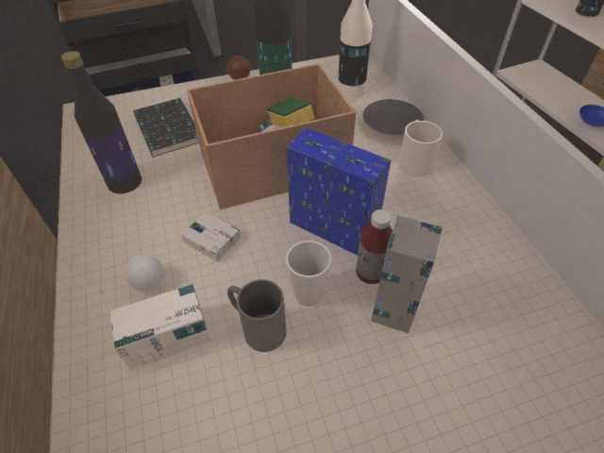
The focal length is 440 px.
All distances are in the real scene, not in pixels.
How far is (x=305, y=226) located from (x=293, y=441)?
39.8 cm

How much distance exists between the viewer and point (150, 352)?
69.7 centimetres

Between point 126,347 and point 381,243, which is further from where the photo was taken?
point 381,243

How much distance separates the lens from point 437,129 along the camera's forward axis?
967 millimetres

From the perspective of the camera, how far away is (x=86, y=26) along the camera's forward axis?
194.7 cm

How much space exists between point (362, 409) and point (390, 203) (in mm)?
438

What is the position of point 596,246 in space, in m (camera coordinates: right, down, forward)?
(0.480, 0.033, 0.724)

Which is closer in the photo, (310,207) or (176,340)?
(176,340)

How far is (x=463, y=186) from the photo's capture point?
979 mm

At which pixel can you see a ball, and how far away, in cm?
(238, 67), 121.6 cm

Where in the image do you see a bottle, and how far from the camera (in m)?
(374, 247), 0.735 m

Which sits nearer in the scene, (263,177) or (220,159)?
(220,159)

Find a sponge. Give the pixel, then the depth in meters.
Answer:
(291,112), 0.917 meters

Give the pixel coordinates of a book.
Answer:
[166, 126]

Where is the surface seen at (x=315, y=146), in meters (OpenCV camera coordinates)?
(0.023, -0.137, 0.761)

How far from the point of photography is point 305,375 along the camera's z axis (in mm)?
705

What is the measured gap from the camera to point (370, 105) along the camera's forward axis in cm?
115.0

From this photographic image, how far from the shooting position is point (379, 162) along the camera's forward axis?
73.3 centimetres

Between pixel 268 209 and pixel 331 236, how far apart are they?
0.527 feet

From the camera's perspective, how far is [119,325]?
2.228ft

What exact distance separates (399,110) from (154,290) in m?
0.75
